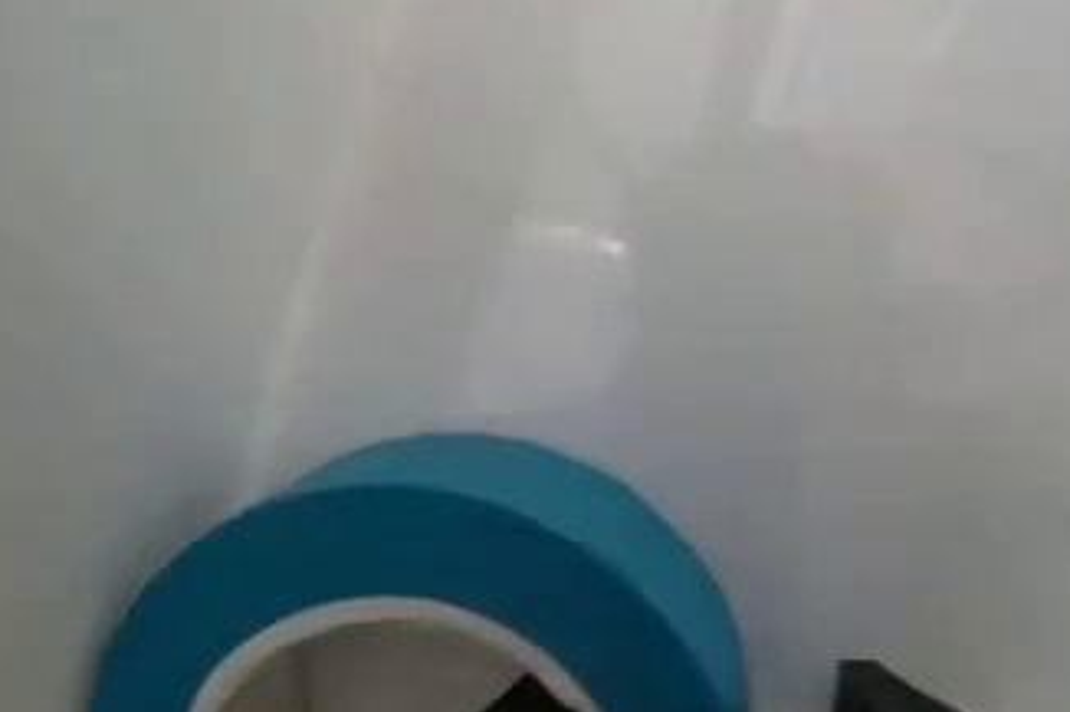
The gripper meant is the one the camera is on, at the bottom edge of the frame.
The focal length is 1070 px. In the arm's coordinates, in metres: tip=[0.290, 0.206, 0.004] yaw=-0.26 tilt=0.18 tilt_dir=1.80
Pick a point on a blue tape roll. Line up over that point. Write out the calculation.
Blue tape roll: pixel (523, 536)
Spot straight below the gripper: (697, 697)
Error right in the picture ~ -0.014 m
Error up in the picture ~ 0.021 m
Picture right, in the arm's axes = (cos(yaw), sin(yaw)) = (cos(-0.26), sin(-0.26)) = (0.966, -0.257)
Picture up, in the arm's axes = (-sin(yaw), cos(yaw)) = (0.257, 0.966)
Move = error right * picture right + error up * picture up = -0.014 * (0.966, -0.257) + 0.021 * (0.257, 0.966) = (-0.008, 0.024) m
Target = tip + move = (0.290, 0.206) + (-0.008, 0.024) = (0.282, 0.230) m
Distance to move = sqrt((-0.008)**2 + 0.024**2) = 0.025 m
Lined up before the move (within 0.02 m)? 0.025 >= 0.02, so no
